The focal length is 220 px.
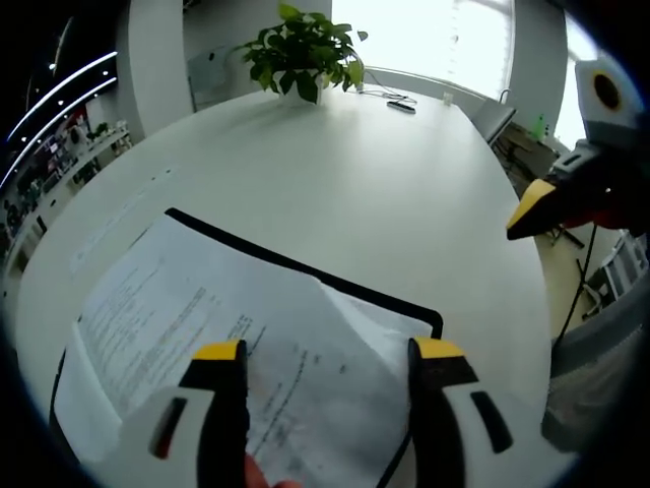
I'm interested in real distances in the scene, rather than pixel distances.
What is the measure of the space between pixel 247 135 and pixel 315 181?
251 mm

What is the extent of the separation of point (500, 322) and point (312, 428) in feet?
0.543

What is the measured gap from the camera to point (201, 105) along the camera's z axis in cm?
233.2

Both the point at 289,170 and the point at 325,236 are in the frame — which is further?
the point at 289,170

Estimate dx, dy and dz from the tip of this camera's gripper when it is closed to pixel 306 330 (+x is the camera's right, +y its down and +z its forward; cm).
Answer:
(-1.7, -0.5, 0.8)

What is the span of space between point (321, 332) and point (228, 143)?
395mm

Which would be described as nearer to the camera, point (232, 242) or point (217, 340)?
point (217, 340)

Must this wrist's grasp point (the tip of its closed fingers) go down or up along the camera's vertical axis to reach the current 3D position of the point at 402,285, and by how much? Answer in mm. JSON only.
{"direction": "up", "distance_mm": 26}

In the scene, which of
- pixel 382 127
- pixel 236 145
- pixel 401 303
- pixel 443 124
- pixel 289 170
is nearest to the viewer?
pixel 401 303

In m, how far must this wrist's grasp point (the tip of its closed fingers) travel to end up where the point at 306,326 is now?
0.021

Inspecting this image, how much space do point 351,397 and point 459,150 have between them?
1.604 feet

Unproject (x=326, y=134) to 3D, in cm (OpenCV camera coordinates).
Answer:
(-0.2, -20.8, 37.1)

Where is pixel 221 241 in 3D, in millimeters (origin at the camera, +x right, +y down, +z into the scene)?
(-99, -2, 183)

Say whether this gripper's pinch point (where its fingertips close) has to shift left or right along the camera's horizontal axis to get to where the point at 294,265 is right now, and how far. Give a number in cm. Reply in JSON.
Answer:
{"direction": "left", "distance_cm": 3.0}

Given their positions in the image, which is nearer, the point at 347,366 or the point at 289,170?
the point at 347,366

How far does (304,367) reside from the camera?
0.108 m

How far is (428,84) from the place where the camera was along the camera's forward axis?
142.1cm

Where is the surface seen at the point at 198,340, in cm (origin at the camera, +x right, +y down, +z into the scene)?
(-8.7, 6.5, 11.4)

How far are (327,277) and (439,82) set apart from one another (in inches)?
86.18

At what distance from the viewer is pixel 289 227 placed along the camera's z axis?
199 mm

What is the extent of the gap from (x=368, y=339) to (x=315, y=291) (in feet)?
0.157

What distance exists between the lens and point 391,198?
233 mm

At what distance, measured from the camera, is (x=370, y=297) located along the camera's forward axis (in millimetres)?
150

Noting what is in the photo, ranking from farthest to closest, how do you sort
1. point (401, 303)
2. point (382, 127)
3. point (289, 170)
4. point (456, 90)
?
point (456, 90) → point (382, 127) → point (289, 170) → point (401, 303)

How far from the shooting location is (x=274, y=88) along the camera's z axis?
18.38 inches

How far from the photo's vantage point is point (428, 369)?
68 millimetres

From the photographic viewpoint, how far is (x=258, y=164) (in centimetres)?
28.8
